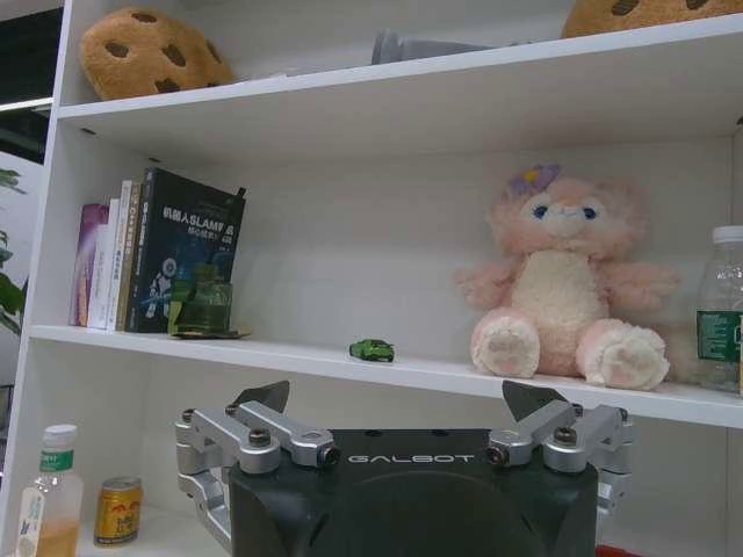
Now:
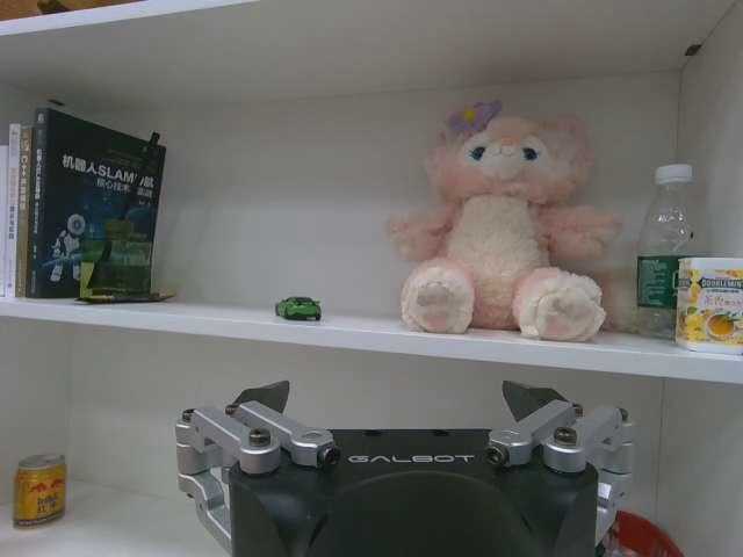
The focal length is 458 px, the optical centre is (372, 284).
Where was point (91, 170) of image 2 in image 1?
[184, 219]
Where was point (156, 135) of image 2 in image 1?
[242, 189]
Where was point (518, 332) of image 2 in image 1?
[582, 379]
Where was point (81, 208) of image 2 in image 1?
[174, 253]
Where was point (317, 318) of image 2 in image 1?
[390, 359]
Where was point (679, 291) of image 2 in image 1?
[741, 346]
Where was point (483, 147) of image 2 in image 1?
[545, 207]
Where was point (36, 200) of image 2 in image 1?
[140, 245]
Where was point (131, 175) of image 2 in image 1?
[217, 224]
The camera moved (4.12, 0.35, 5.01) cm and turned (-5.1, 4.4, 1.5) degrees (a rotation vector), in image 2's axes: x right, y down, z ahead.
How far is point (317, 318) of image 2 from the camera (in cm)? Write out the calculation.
In image 1: (390, 359)
Lens distortion: small
With the camera's turn undone = (390, 359) rotated by (5.1, -4.4, -1.5) degrees = (356, 318)
Parallax in x = 356 - 317 = 39 px
Pixels from centre = 356 - 372 = -16 px
Depth = (focal length * move right - pixels from centre * move ahead) / parallax = (458 * 4.12 - (-16) * 5.01) / 39 = (1886.96 - (-80.16)) / 39 = 1967.12 / 39 = 50.4 cm
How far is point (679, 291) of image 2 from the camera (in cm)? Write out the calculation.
In image 1: (741, 346)
Lens distortion: small
With the camera's turn undone = (741, 346) rotated by (5.1, -4.4, -1.5) degrees = (685, 294)
Parallax in x = 685 - 679 = 6 px, too small to triangulate
Depth by eye: about 40.3 cm
